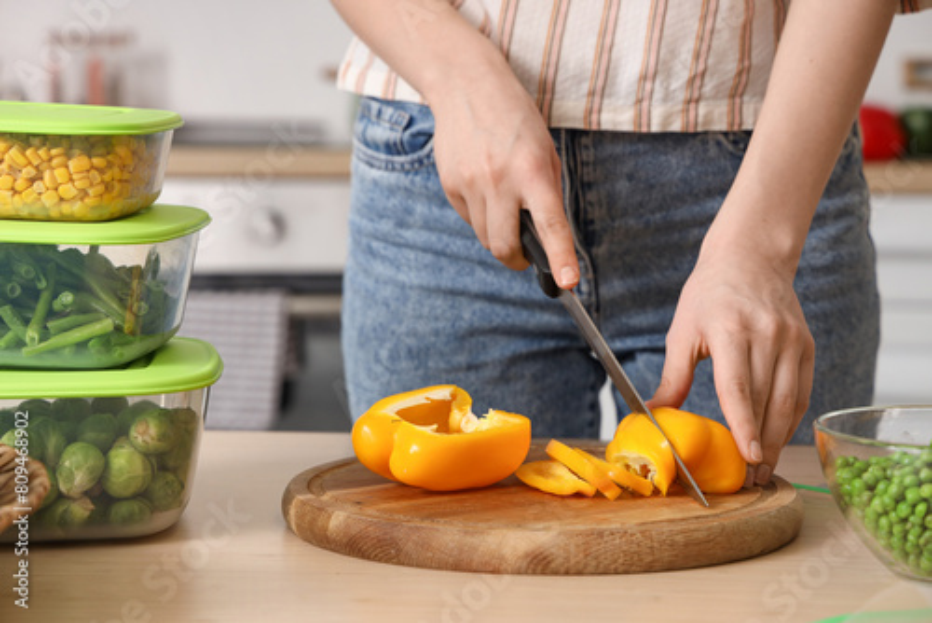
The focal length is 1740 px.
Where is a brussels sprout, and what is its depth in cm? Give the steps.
Pixel: (79, 469)
Opposite edges: (66, 495), (92, 446)
Apparent size = √((92 − 66)² + (495 − 446)²) = 55 px
Real size ≈ 2.9 cm
Distance from the camera = focal length × real size ÷ apparent size = 1740 × 2.9 ÷ 55 = 91.7 cm
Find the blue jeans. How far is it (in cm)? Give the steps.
Pixel: (619, 286)
Opposite edges: (347, 275), (873, 278)
Apparent size = √((873 − 347)² + (278 − 275)²) = 526 px
Real size ≈ 35.7 cm
Distance from the camera = focal length × real size ÷ apparent size = 1740 × 35.7 ÷ 526 = 118.1 cm
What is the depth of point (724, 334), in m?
0.986
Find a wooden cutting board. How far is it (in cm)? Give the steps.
Pixel: (532, 525)
Opposite edges: (286, 517), (796, 532)
Apparent size = √((796 − 286)² + (532 − 517)²) = 510 px
Real size ≈ 27.2 cm
Distance from the camera = focal length × real size ÷ apparent size = 1740 × 27.2 ÷ 510 = 92.8 cm
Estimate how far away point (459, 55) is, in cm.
107.5
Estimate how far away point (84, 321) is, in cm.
93.2
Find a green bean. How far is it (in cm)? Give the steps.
Pixel: (71, 336)
Opposite edges: (23, 353), (112, 323)
Apparent size = √((112 − 23)² + (353 − 323)²) = 94 px
Real size ≈ 5.0 cm
Distance from the camera = focal length × real size ÷ apparent size = 1740 × 5.0 ÷ 94 = 92.6 cm
